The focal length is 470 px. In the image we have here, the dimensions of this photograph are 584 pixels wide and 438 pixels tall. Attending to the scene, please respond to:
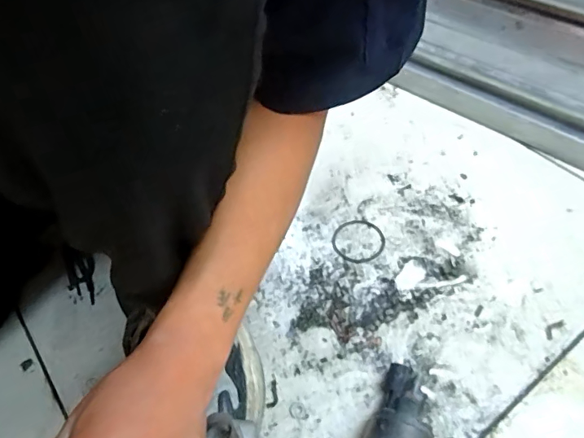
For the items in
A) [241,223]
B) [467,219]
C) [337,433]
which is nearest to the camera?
[241,223]

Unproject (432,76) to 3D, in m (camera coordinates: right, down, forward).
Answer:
(0.195, -0.199, 0.670)

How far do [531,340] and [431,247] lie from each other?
5.21 inches

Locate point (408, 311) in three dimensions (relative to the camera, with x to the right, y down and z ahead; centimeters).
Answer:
(11.8, 9.4, 48.7)

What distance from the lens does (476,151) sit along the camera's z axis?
24.54 inches

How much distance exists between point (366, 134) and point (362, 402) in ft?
1.206

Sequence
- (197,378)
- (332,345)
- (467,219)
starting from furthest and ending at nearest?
(467,219) → (332,345) → (197,378)

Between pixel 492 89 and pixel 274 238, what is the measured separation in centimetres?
44.1

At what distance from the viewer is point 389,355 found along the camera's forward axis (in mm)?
459

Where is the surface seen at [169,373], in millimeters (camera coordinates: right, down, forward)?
(-72, 90, 273)

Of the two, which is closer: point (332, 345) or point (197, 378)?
point (197, 378)

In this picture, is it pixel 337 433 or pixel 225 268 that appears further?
pixel 337 433

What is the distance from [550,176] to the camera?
59.8 cm

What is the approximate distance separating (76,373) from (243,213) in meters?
0.278

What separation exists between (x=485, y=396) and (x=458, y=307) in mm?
89

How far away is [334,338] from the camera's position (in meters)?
0.472

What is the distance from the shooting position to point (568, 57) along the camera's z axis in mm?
545

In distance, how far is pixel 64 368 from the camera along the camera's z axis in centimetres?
46.0

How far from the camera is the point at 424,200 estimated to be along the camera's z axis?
0.579 meters

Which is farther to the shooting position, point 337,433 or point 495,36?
point 495,36

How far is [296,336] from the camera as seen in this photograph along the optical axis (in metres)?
0.474

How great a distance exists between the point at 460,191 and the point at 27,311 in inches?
20.35

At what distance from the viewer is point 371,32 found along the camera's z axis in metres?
0.281
